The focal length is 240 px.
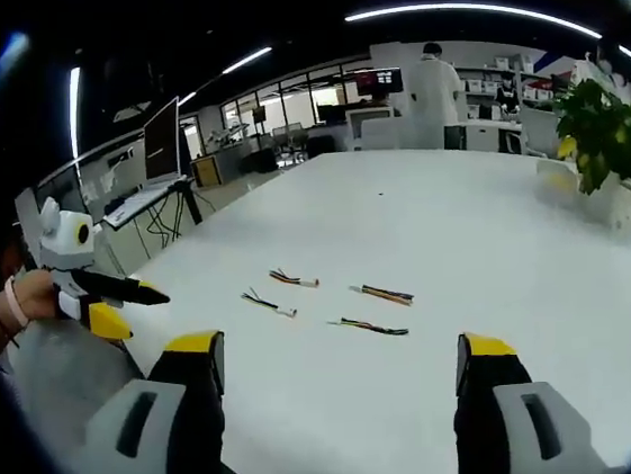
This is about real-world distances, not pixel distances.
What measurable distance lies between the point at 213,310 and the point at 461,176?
27.90 inches

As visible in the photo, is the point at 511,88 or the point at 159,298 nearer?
the point at 159,298

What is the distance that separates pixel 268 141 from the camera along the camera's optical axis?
208.90 inches

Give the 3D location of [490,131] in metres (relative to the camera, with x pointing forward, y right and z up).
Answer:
(2.235, 2.271, 1.394)

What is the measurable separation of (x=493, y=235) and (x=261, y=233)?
465mm

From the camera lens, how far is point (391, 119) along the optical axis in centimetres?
109.6

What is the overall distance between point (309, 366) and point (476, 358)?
18.4 cm

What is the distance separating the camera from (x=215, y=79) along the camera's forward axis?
4094mm

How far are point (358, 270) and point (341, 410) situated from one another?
203mm

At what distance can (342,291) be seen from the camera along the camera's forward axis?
309 millimetres

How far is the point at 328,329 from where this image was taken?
25.7 centimetres

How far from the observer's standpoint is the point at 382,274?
319 millimetres

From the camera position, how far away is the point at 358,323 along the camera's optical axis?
0.254 metres

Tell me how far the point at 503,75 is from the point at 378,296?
610.7cm

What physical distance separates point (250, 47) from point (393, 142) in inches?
160.79

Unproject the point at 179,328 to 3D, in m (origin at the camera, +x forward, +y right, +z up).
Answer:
(0.295, -0.208, -0.137)

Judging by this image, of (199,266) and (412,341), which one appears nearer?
(412,341)

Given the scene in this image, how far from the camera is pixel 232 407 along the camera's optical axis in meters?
0.184

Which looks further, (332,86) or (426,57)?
(332,86)

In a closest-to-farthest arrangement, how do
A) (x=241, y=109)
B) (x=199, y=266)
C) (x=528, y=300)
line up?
(x=528, y=300)
(x=199, y=266)
(x=241, y=109)

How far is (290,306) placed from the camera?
0.303 m

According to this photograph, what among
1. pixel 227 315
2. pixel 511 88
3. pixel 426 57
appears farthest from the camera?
pixel 511 88

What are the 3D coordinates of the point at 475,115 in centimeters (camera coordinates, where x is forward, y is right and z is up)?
(395.7, 359.0, 279.2)
